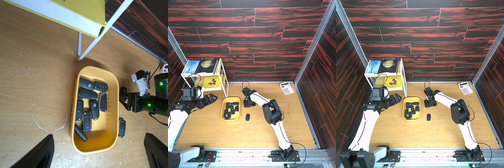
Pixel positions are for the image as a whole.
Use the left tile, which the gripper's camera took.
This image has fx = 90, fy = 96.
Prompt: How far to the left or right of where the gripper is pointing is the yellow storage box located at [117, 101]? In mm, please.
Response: right 72 millimeters

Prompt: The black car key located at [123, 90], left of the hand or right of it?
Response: right

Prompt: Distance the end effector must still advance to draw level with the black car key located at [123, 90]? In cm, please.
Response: approx. 33.5 centimeters

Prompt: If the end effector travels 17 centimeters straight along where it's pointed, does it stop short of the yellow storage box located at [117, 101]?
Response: yes

